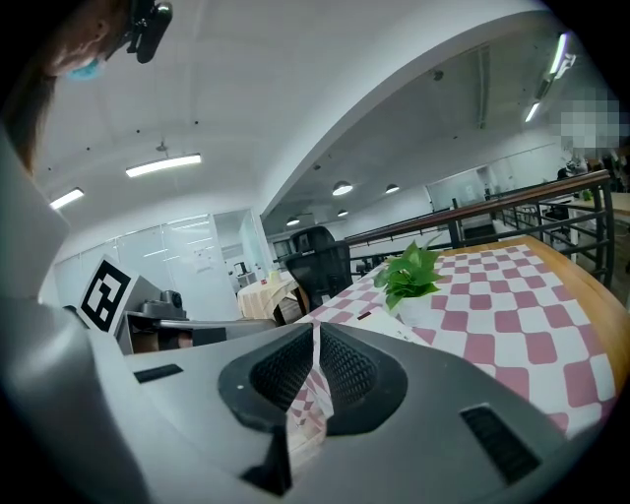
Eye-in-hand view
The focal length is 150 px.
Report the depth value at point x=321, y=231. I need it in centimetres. 103.3 centimetres
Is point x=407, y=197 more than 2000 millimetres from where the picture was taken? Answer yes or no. yes
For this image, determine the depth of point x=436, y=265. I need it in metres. 0.636 metres
